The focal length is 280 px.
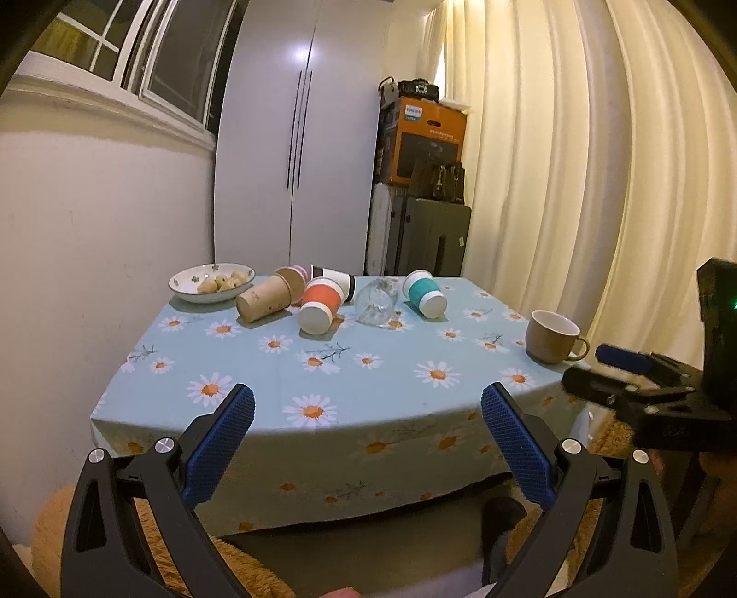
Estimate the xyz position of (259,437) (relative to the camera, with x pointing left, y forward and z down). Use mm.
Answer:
(116, 259, 136)

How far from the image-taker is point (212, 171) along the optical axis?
143.2cm

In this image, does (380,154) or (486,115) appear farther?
(380,154)

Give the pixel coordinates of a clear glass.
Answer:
(378, 301)

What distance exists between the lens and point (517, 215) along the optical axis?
1165mm

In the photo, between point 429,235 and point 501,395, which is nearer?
point 501,395

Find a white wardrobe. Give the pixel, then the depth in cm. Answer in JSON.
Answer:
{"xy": [300, 138], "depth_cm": 147.7}

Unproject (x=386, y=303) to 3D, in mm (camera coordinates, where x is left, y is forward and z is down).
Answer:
(-32, 552, -8)

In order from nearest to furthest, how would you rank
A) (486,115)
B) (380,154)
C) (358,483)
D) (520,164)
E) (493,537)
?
(358,483) → (493,537) → (520,164) → (486,115) → (380,154)

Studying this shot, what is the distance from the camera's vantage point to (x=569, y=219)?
0.874 meters

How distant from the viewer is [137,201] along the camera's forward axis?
0.649 meters

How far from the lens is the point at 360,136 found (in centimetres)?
156.8

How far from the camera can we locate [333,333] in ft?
1.546

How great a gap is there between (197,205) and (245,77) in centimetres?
88.0

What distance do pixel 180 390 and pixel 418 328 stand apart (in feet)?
1.329

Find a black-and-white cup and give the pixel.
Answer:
[336,278]

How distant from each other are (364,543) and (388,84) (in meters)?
2.083

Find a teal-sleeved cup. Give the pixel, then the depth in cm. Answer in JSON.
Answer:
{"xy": [424, 294], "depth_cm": 55.1}

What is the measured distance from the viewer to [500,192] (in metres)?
1.279

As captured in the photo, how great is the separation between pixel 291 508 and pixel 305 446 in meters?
0.153

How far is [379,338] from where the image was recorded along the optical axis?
1.549ft

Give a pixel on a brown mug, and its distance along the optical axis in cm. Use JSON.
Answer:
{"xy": [553, 336], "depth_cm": 39.9}

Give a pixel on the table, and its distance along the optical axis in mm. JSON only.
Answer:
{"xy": [350, 386], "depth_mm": 350}
